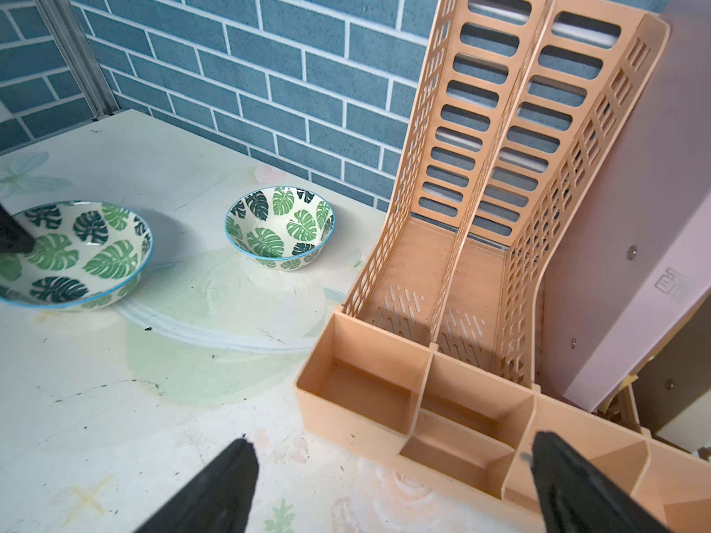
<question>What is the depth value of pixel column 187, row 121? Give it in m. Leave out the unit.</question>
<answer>0.595</answer>
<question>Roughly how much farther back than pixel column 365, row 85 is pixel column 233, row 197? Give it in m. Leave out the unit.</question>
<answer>0.074</answer>
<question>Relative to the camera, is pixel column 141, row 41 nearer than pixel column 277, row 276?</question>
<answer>No</answer>
